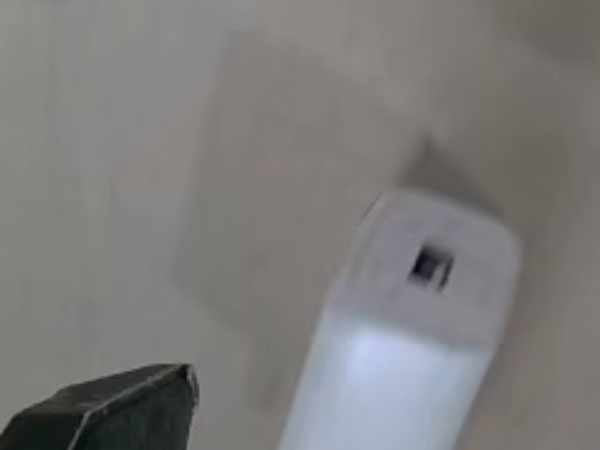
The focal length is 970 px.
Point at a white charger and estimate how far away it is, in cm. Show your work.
Location: (411, 323)
Edges: (308, 357), (462, 423)
Size in the image = sqrt((462 - 308)^2 + (423 - 357)^2) = 168 px
Real size: about 2.3 cm
Depth = focal length * real size / size in the image = 970 * 2.3 / 168 = 13.3 cm
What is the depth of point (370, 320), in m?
0.126
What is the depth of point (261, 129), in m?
0.156
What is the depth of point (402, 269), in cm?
13.4
